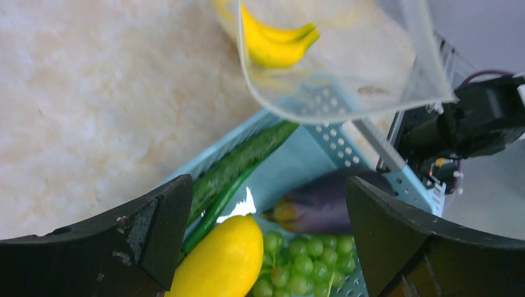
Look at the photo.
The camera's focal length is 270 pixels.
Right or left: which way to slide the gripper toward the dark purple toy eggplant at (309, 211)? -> Right.
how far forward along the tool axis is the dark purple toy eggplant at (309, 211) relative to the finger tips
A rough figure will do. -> I'd say 4 centimetres.
